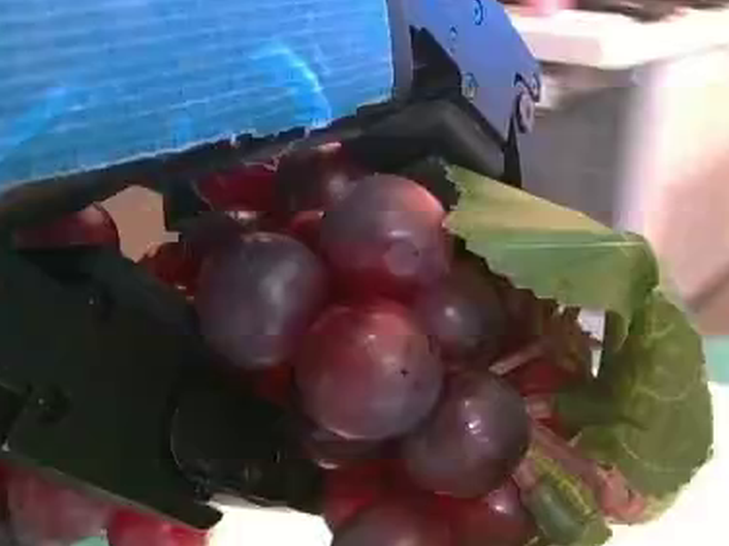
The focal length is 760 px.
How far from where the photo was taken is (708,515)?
0.977 feet

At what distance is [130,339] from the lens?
0.284ft

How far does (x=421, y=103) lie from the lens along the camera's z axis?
127mm

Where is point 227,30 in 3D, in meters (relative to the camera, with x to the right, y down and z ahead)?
(-0.012, -0.022, 0.068)

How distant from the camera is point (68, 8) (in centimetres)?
5.8

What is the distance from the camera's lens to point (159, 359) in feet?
0.29

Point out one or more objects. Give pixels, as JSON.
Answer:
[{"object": "grapes", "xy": [377, 388]}]

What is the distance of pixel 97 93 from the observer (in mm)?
61

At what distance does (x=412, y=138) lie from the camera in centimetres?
12.8

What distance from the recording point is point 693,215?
181.6 cm
